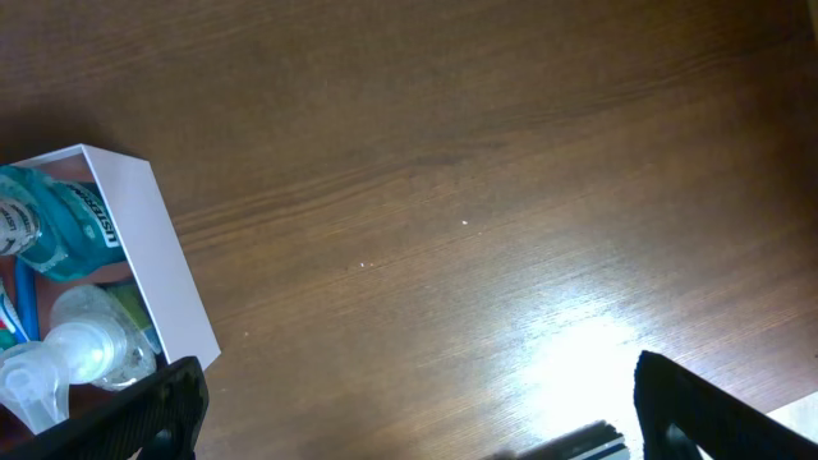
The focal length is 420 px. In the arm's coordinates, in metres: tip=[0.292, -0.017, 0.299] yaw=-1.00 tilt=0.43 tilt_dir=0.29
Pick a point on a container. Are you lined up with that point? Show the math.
Container: at (147, 243)
Spot straight below the gripper: (367, 259)
Offset right in the picture ≈ -0.175 m
Offset up in the picture ≈ 0.018 m
Picture right, in the arm's axes = (cos(yaw), sin(yaw)) = (cos(-1.00), sin(-1.00)) = (0.540, -0.841)
Picture up, in the arm's axes = (-sin(yaw), cos(yaw)) = (0.841, 0.540)
Move = offset right × picture right + offset up × picture up = -0.175 × (0.540, -0.841) + 0.018 × (0.841, 0.540) = (-0.079, 0.157) m
Goal = tip + move = (0.292, -0.017) + (-0.079, 0.157) = (0.213, 0.140) m
Length of the move = √((-0.079)² + 0.157²) = 0.176 m
Lined up (within 0.02 m)? 0.176 ≥ 0.02, so no
